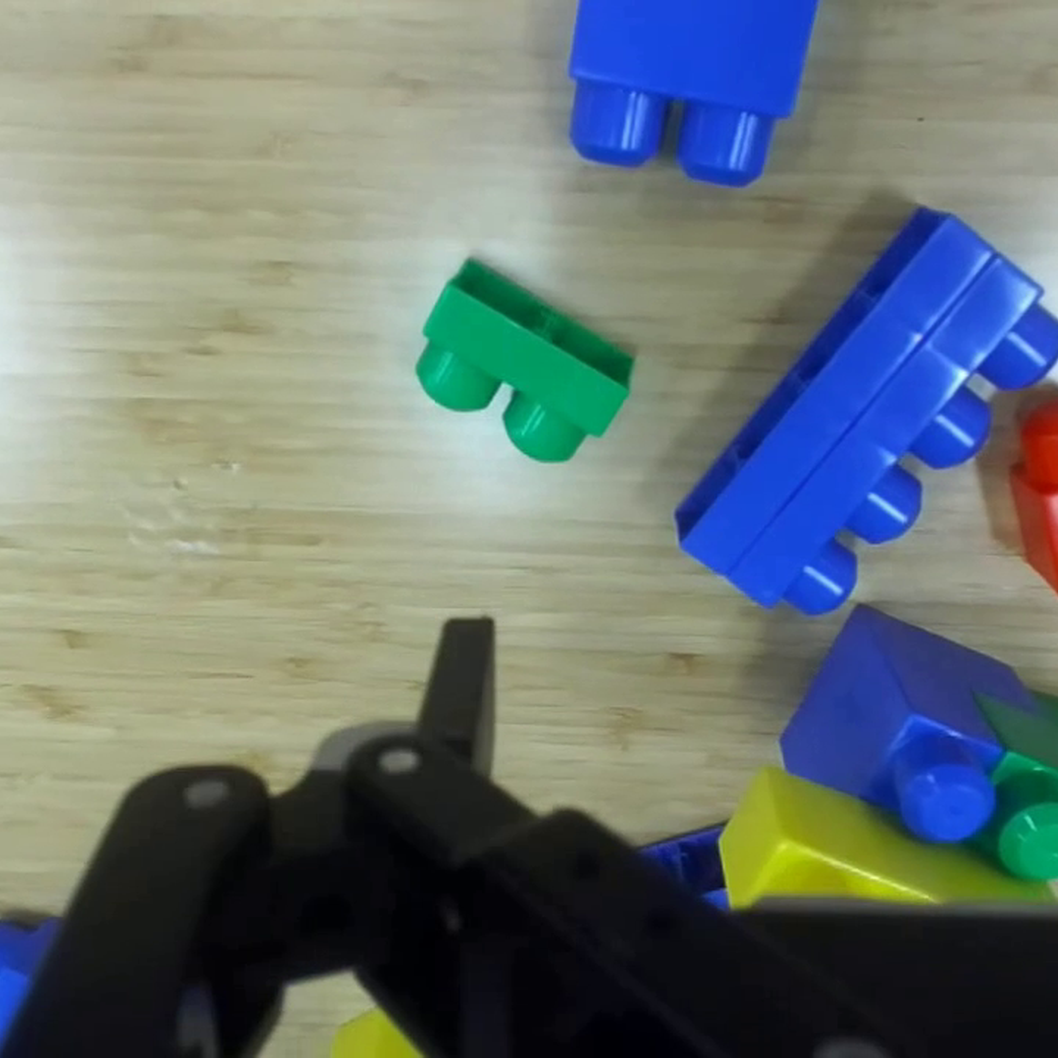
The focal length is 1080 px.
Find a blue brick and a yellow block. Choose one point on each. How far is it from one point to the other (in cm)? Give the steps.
Blue brick: pixel (700, 53), depth ≈ 29.1 cm
Yellow block: pixel (811, 842), depth ≈ 28.7 cm
Difference in the image plane ≈ 21.4 cm
Depth difference = 29.1 - 28.7 = 0.4 cm
Straight-line distance = √(difference in the image plane² + depth difference²) = √(21.4² + 0.4²) = 21.4 cm
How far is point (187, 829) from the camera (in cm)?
10.0
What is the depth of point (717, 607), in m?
0.386
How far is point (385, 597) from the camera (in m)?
0.388
